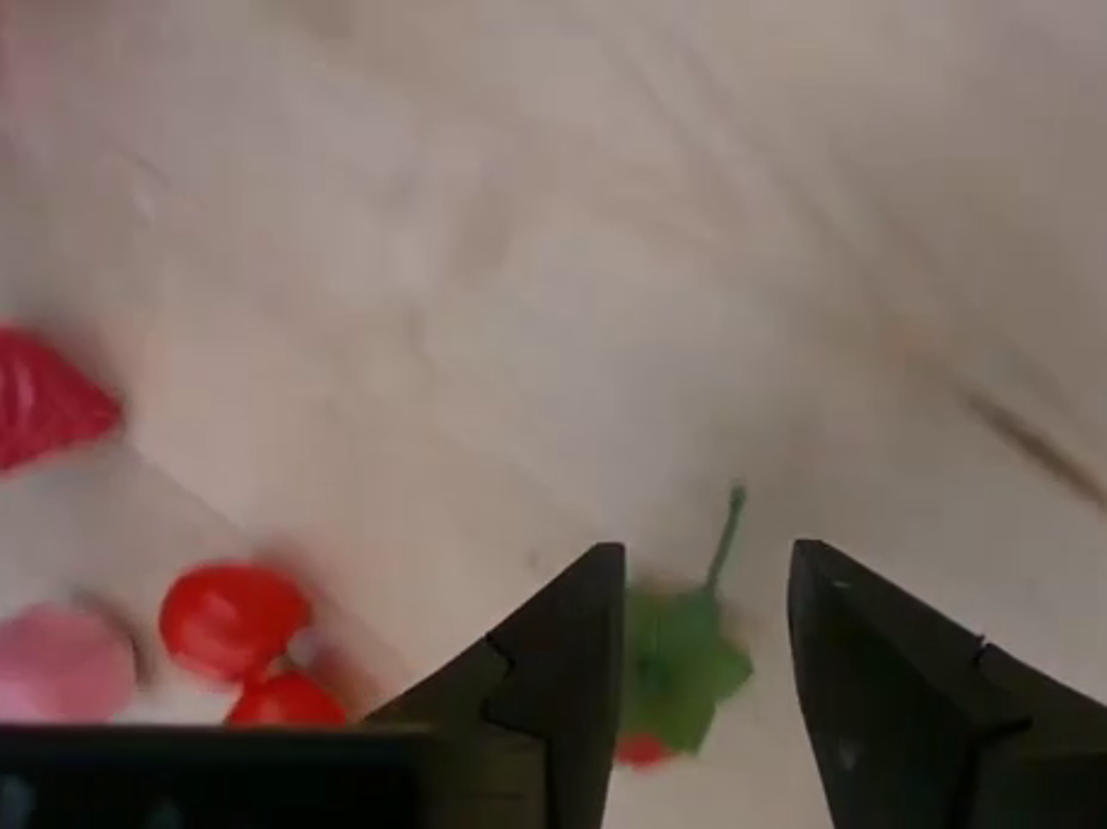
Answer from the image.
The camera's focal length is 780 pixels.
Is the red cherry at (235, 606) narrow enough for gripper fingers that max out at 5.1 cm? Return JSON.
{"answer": true}
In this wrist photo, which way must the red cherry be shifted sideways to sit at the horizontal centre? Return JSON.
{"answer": "right"}
